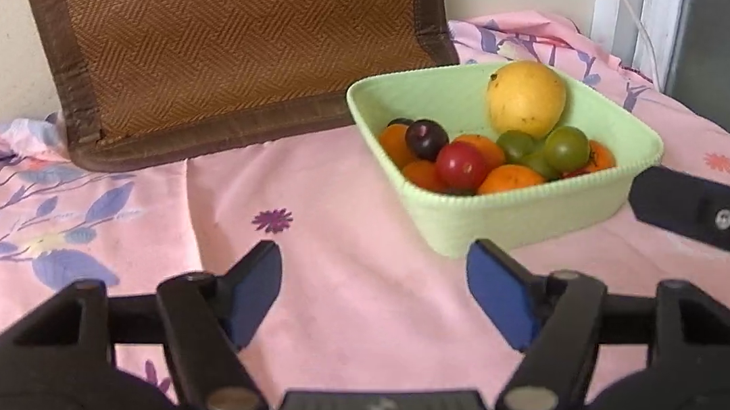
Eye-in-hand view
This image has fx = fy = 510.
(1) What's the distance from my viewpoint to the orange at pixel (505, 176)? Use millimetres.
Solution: 281 millimetres
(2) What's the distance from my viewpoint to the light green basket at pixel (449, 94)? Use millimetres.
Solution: 392 millimetres
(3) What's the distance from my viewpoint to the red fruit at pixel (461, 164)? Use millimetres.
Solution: 281 millimetres
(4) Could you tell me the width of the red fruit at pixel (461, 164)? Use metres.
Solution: 0.030 metres
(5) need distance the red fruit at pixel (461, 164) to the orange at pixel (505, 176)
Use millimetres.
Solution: 27 millimetres
